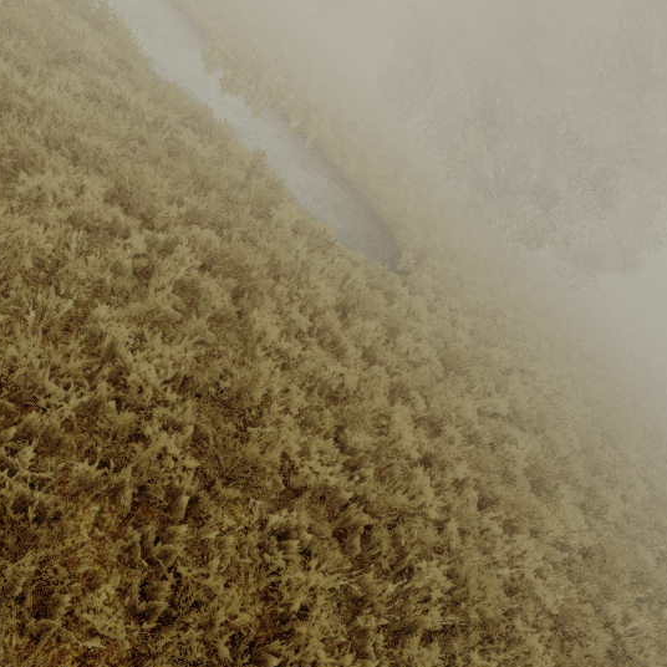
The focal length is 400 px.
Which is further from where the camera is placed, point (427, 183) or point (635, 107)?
point (427, 183)

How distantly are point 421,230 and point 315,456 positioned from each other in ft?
38.4

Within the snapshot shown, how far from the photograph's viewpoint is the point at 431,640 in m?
4.32

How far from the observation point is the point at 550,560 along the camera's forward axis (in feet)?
20.2

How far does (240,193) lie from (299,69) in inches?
564

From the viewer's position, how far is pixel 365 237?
11081 millimetres

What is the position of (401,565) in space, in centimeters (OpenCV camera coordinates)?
(75, 257, 447)

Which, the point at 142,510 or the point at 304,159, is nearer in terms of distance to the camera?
the point at 142,510

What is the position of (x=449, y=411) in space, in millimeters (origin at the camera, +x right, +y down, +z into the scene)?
(1992, 1327, 6893)

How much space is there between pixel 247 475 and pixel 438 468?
3.18 m

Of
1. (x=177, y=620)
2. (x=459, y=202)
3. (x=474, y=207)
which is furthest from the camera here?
(x=459, y=202)

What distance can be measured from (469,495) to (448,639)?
2054 mm

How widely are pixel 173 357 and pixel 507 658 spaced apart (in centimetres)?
490

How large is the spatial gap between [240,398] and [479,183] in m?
21.8

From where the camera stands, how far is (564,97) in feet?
67.8

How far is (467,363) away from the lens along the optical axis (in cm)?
887

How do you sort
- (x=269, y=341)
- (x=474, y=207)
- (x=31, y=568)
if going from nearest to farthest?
1. (x=31, y=568)
2. (x=269, y=341)
3. (x=474, y=207)

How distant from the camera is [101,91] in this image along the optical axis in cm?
659

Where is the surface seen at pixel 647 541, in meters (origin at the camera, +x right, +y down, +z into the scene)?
(7.17, 4.75, 9.29)

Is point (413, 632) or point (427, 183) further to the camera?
point (427, 183)

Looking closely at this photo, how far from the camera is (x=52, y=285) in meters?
3.86

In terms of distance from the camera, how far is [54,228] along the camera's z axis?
4.24 metres

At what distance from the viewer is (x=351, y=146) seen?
49.8ft
